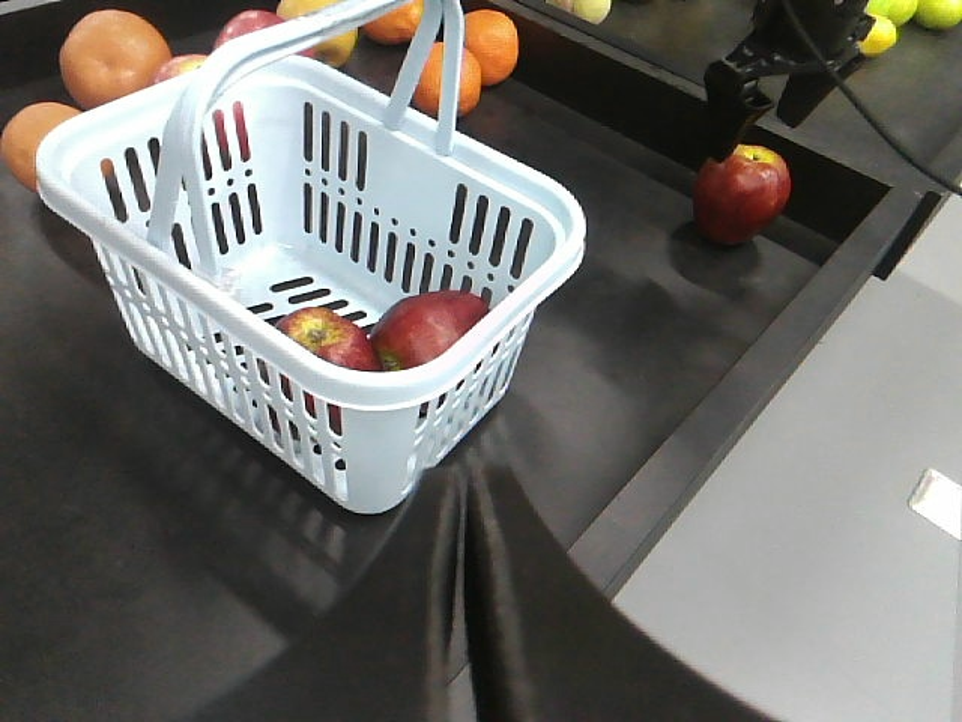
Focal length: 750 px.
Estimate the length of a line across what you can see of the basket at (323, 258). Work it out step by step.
Physical size ~ 24.8 cm
Edge pixels: (154, 359), (499, 154)
Apparent size = sqrt((499 - 154)**2 + (359 - 154)**2) = 401 px
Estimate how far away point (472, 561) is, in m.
0.10
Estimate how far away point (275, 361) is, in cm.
33.4
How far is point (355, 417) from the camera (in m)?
0.35
